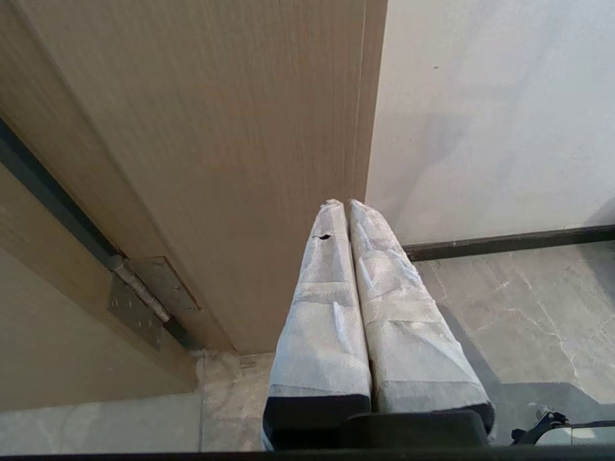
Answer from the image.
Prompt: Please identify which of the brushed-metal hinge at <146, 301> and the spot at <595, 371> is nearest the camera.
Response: brushed-metal hinge at <146, 301>

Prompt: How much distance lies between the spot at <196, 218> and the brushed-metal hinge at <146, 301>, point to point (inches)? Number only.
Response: 7.7

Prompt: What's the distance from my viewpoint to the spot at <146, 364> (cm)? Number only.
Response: 53.1

